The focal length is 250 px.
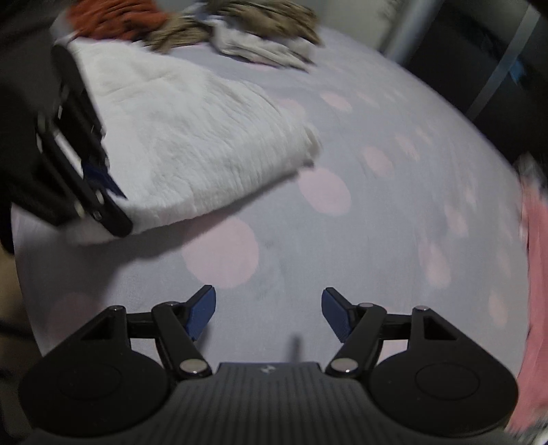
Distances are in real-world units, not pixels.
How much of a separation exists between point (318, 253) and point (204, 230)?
10.5cm

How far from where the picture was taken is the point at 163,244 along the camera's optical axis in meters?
0.195

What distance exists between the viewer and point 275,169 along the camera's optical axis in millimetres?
259

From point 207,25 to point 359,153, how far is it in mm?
524

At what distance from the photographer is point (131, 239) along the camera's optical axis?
7.42 inches

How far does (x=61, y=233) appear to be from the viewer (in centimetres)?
16.8

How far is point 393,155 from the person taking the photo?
39.8cm

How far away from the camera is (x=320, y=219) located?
26.0cm

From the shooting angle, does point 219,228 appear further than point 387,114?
No

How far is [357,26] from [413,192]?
245.0cm

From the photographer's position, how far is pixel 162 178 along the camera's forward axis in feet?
0.639

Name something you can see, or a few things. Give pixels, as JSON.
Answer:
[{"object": "garment", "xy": [192, 144]}]

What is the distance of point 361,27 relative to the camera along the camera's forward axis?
68.59 inches

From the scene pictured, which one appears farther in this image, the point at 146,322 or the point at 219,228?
the point at 219,228

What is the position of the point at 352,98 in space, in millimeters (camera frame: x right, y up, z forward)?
(176, 296, 494)

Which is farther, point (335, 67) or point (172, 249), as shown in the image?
point (335, 67)

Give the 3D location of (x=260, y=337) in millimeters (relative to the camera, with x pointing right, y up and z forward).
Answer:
(-9, -78, 179)

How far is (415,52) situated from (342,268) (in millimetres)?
2483
